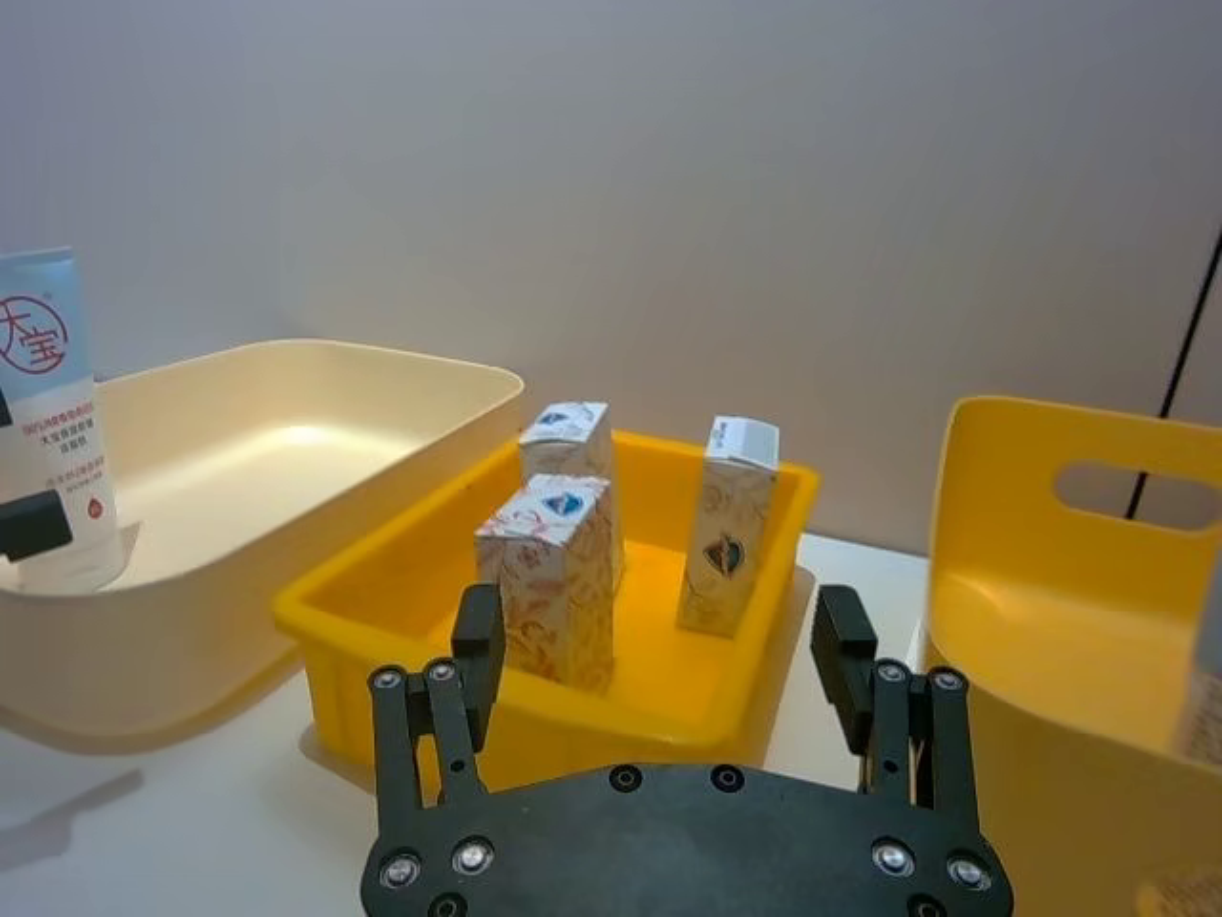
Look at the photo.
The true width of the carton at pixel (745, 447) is three centimetres.
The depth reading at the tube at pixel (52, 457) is thirty-seven centimetres.
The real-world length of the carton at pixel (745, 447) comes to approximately eleven centimetres.
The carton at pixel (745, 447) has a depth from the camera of thirty-six centimetres.
